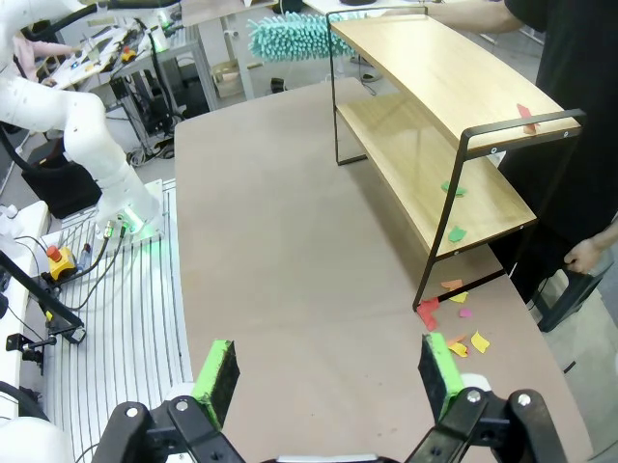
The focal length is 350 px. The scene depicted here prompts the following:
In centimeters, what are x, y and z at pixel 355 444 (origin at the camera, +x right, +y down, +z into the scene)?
(8.2, 29.2, 44.5)

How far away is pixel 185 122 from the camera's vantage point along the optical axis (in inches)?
42.81

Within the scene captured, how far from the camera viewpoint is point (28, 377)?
2.487ft

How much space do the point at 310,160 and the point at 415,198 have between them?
0.389m

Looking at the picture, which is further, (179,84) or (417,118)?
(179,84)

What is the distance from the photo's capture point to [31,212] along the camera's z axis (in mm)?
1092

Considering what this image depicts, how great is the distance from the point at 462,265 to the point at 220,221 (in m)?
0.506

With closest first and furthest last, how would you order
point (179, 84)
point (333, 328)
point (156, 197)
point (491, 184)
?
point (491, 184)
point (333, 328)
point (156, 197)
point (179, 84)

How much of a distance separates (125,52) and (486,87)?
2341 millimetres

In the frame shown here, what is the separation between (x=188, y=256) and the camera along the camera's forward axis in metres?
0.724

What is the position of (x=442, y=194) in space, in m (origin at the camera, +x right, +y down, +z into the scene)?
(0.205, -0.067, 0.472)

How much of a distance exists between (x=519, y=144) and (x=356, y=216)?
1.376ft

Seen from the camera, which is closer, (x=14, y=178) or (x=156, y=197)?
(x=156, y=197)

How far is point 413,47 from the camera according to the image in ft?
1.380

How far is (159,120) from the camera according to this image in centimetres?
234.2

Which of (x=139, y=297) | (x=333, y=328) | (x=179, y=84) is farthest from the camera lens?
(x=179, y=84)

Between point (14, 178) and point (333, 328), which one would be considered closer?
point (333, 328)

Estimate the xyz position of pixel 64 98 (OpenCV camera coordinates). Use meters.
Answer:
(-0.540, -0.328, 0.639)

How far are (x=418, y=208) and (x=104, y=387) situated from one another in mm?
790

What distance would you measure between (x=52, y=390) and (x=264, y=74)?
94.48 inches

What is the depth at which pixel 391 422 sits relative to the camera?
452 millimetres

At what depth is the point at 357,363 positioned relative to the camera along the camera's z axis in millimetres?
519

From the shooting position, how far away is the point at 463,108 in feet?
1.059
